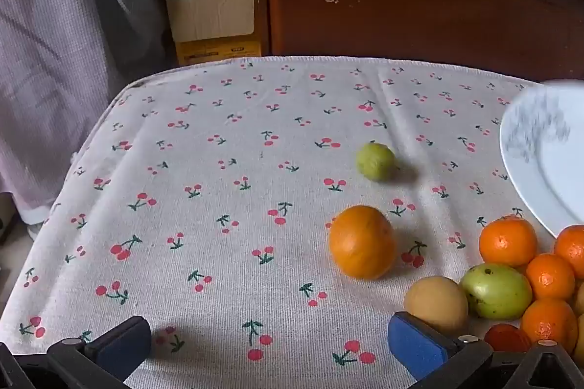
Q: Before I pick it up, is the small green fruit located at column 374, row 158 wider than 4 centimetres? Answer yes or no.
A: no
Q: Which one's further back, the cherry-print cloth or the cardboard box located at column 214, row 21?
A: the cardboard box
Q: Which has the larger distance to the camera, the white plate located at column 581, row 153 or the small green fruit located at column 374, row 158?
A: the white plate
